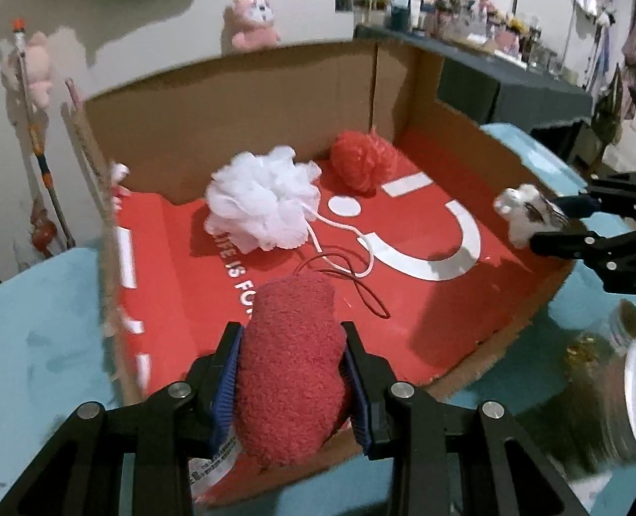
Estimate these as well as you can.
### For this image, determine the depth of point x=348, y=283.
~23.7 centimeters.

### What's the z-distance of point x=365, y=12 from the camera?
~92.4 centimeters.

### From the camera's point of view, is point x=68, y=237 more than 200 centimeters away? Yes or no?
No.

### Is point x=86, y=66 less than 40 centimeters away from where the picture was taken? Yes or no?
No.

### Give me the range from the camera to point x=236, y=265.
~24.4 centimeters.

